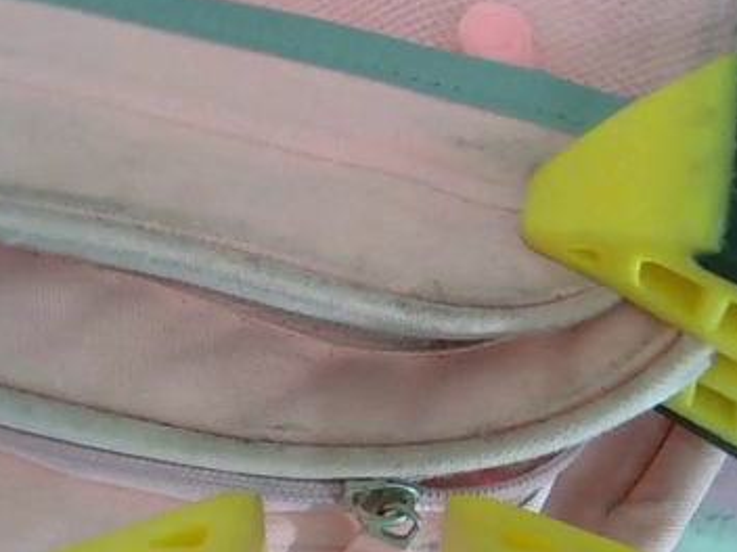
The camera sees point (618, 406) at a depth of 5 inches.
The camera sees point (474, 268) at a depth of 6 inches.
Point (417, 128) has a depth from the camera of 6 inches.
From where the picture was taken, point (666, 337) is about 5 inches away.
